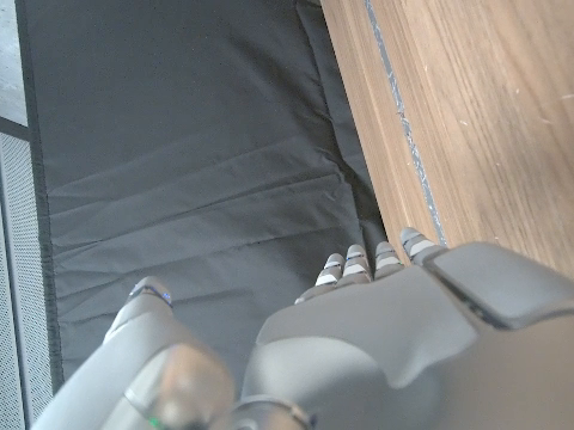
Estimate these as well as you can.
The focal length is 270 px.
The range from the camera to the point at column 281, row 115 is 62 cm.
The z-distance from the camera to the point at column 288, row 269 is 57 cm.
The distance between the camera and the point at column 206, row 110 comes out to 66 cm.
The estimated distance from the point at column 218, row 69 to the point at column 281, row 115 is 20 cm.
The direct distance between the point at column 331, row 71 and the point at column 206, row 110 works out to 31 cm.
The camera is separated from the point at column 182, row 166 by 65 cm.
